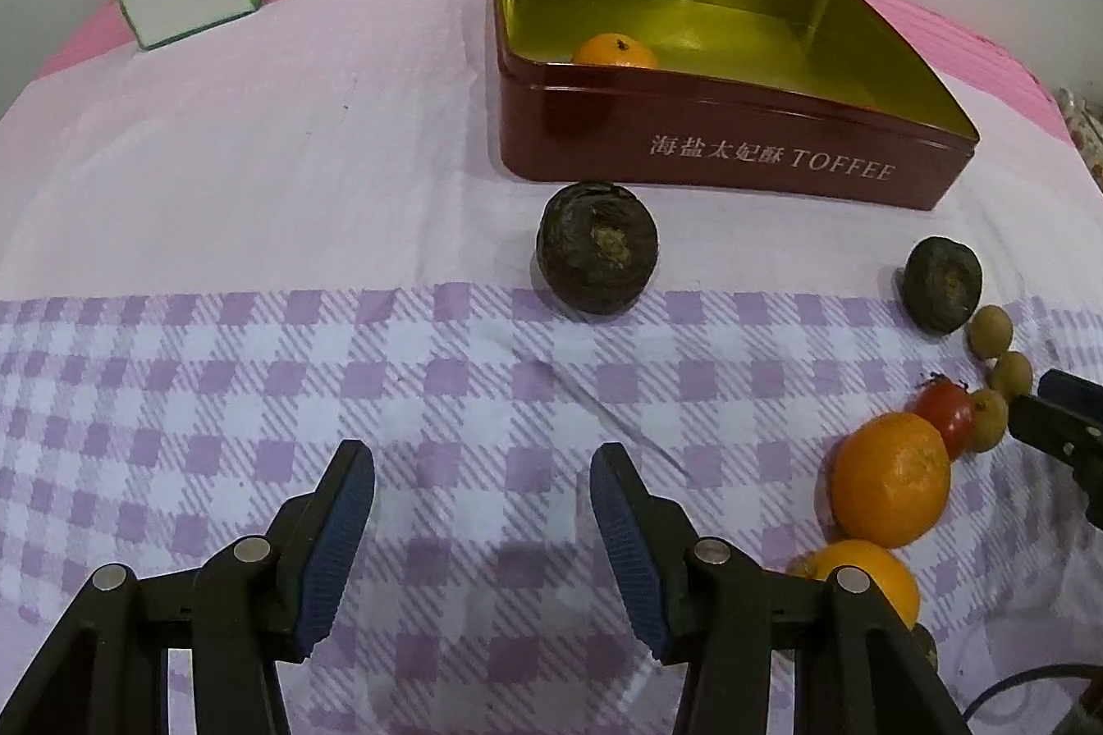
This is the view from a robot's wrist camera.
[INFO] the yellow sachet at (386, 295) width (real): Can't see any yellow sachet.
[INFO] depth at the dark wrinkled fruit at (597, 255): 14 cm.
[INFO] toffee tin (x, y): (723, 150)
